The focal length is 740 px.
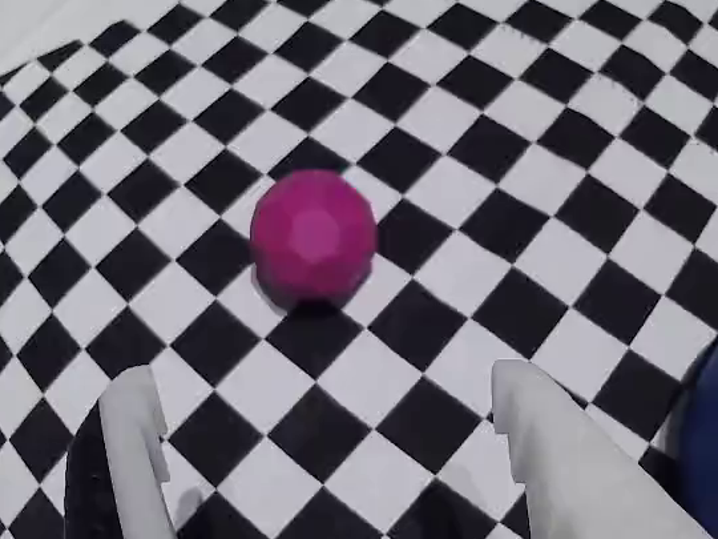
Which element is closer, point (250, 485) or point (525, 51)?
point (250, 485)

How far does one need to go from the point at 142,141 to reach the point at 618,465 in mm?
208

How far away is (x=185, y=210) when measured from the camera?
0.226m

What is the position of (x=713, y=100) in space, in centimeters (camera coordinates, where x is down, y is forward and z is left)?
(-6.0, 22.8, -12.5)

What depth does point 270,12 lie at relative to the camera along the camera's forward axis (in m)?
0.271

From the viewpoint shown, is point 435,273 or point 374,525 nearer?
point 374,525

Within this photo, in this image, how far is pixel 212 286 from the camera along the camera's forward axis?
0.211 m

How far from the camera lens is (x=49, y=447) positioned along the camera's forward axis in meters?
0.189

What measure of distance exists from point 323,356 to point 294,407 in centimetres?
1.7

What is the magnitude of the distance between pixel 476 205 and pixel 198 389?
3.83 inches

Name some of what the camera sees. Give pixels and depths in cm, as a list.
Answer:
- pink ball (313,234): 18.0 cm

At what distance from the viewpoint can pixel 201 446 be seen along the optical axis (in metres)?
0.187

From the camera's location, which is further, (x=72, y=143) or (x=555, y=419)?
(x=72, y=143)

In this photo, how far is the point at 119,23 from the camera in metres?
0.283

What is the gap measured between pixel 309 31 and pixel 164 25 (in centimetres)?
6.6

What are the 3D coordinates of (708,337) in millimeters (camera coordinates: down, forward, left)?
(20, 186, -98)

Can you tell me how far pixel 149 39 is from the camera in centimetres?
27.3

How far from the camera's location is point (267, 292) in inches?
8.21
